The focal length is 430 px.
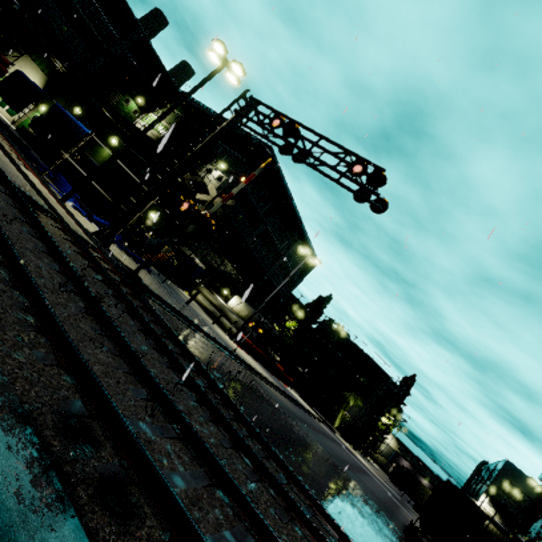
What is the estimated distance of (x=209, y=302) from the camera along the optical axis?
4286 centimetres

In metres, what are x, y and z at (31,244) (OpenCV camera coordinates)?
(-4.85, -0.60, 8.85)

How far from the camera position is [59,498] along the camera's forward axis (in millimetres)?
3692

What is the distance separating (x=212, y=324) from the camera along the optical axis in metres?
32.5

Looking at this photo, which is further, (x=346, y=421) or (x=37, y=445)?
(x=346, y=421)

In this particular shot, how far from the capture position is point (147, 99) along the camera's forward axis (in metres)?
45.4

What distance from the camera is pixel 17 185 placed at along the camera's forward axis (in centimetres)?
1210

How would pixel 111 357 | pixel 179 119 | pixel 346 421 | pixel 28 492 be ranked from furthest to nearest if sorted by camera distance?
pixel 346 421
pixel 179 119
pixel 111 357
pixel 28 492

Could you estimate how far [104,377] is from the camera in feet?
20.8

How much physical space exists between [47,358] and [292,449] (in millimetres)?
12863

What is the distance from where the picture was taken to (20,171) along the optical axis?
1470cm

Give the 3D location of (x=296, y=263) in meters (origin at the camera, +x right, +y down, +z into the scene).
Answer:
(3.42, -1.36, 56.43)

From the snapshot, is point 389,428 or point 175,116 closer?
point 175,116

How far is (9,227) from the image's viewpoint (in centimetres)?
858

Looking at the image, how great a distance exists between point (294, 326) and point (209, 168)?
43076mm

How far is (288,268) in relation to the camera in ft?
182

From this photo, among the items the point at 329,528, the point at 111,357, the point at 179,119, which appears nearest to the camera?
the point at 111,357

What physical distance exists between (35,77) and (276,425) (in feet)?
120

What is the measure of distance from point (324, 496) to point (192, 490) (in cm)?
950

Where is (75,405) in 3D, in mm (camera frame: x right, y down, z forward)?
(-2078, 1395, 4839)

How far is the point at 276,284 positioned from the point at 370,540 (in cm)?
4209

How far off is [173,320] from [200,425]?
10.6 metres
